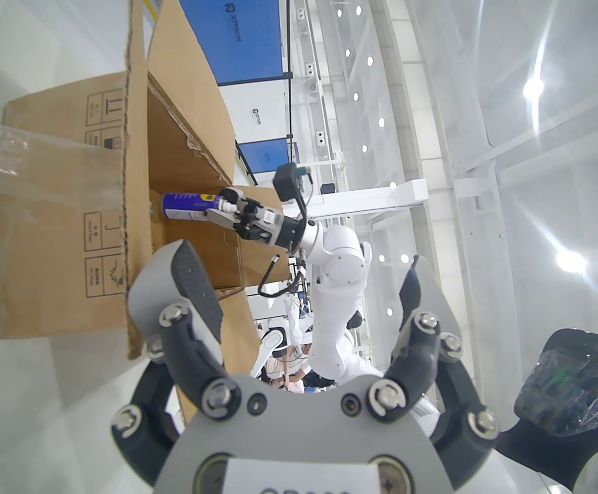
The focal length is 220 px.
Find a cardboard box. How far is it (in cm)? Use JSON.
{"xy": [81, 220], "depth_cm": 17.8}
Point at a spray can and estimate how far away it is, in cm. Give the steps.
Pixel: (177, 205)
Opposite edges: (198, 220), (200, 194)
Size in pixels = √((200 − 198)² + (220 − 194)²) = 26 px
Physical size ≈ 4.6 cm
Distance = focal length × physical size / size in pixels = 220 × 4.6 / 26 = 38.9 cm
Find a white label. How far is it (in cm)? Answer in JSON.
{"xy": [245, 475], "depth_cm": 4.6}
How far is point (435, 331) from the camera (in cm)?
7.7
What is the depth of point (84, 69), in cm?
29.9
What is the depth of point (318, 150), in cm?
615.9
